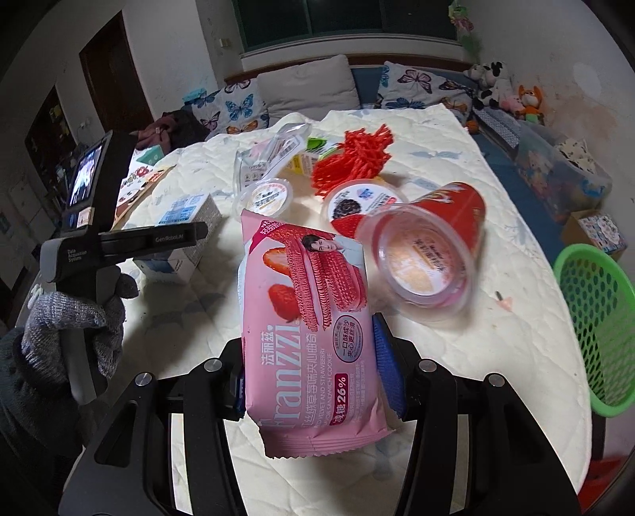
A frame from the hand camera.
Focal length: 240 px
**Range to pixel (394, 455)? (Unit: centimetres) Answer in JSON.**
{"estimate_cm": 11.0}

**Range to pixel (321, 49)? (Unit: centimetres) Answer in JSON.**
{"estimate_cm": 160.3}

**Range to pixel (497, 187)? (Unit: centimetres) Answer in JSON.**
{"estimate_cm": 26.9}

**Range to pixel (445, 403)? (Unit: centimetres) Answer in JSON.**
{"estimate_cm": 5.4}

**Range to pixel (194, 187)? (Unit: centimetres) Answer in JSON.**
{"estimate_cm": 39.2}

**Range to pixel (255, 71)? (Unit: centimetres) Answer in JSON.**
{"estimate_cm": 153.0}

